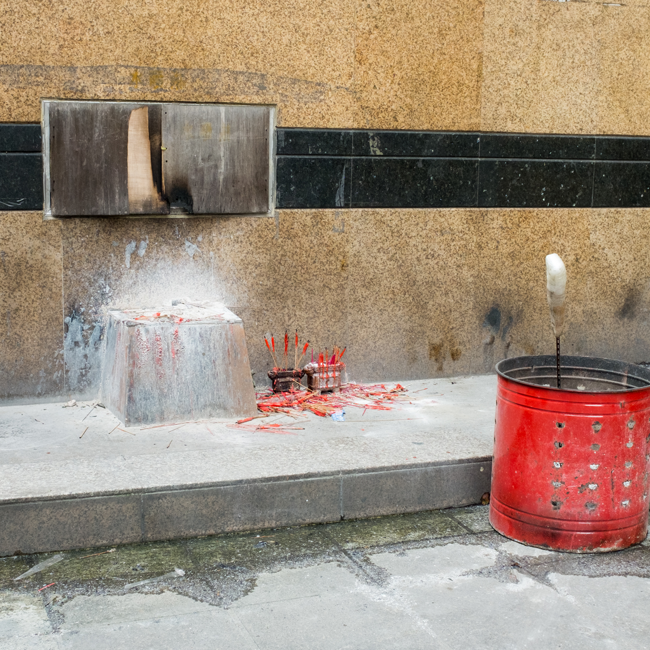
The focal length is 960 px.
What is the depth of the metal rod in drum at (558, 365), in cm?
516.4
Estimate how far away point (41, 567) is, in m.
4.574
